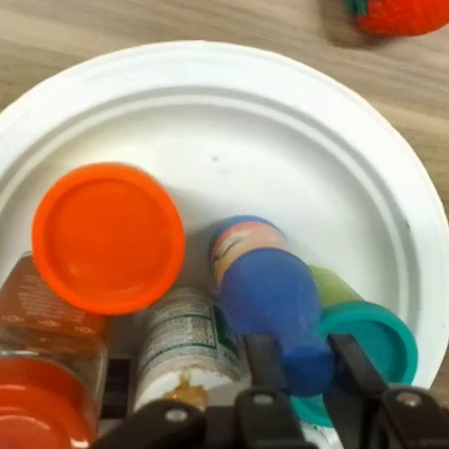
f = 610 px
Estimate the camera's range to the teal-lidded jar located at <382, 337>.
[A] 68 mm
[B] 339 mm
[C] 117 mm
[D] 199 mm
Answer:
[D] 199 mm
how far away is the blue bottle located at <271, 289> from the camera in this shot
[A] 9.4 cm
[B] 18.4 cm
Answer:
[B] 18.4 cm
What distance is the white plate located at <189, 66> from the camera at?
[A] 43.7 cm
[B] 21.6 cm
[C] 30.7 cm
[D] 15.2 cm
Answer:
[B] 21.6 cm
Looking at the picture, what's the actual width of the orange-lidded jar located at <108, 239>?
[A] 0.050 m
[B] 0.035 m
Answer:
[A] 0.050 m
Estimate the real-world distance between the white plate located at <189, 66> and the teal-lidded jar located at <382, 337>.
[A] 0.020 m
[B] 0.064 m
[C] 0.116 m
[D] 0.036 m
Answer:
[C] 0.116 m
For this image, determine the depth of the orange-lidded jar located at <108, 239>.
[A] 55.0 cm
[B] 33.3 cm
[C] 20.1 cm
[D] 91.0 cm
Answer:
[C] 20.1 cm
